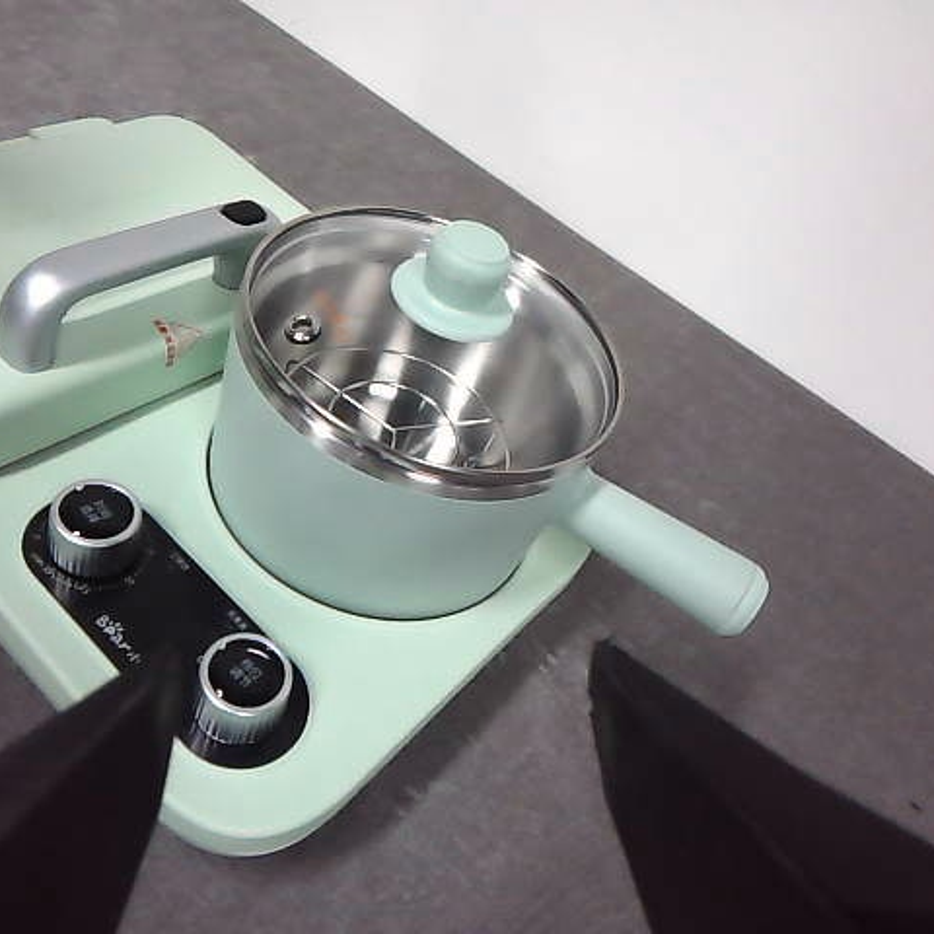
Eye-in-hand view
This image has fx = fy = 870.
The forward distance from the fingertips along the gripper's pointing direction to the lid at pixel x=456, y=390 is 26.5 cm.
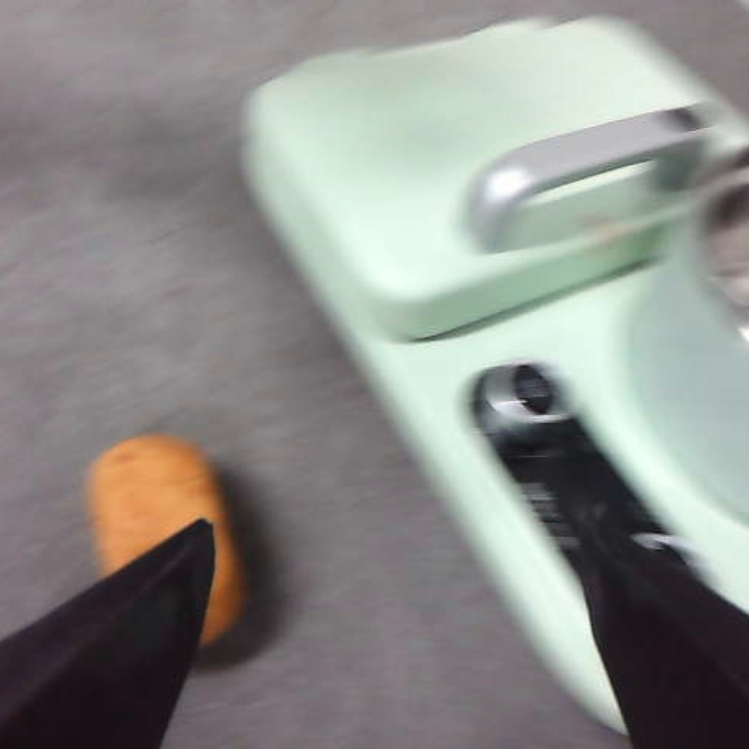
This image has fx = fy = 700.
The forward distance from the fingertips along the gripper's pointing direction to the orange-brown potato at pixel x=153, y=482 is 14.1 cm.
